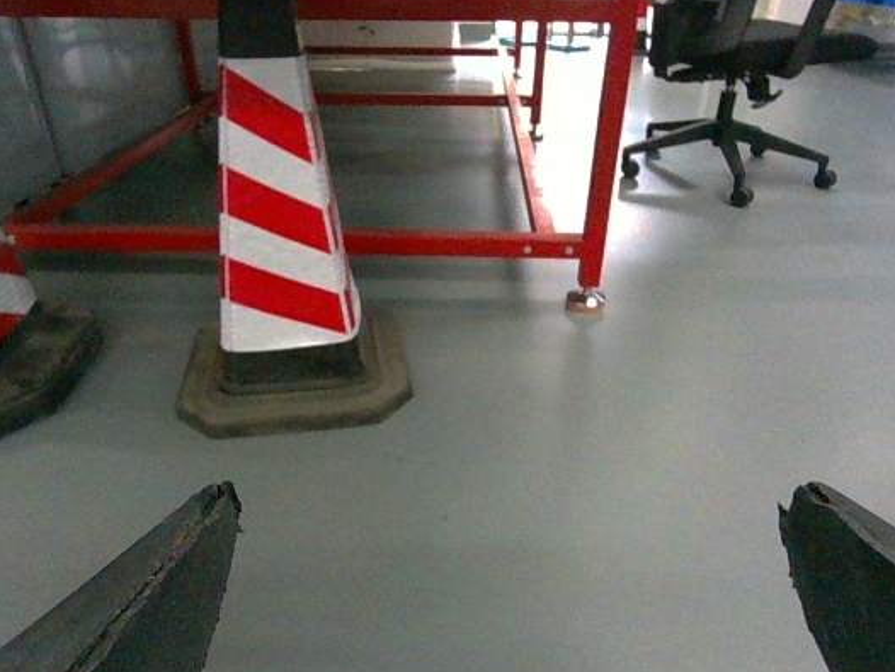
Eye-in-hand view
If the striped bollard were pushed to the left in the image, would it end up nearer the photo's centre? no
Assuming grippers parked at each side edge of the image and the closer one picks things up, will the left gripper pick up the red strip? yes
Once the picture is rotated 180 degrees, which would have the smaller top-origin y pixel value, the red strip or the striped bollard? the striped bollard
